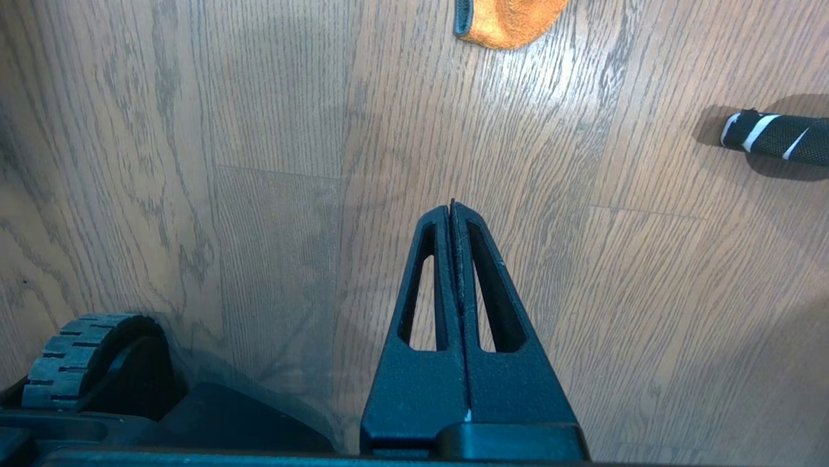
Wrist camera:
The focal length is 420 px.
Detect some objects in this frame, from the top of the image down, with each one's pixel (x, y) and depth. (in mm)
- black fabric roll: [806, 140], 307 mm
- black wheel: [74, 360], 381 mm

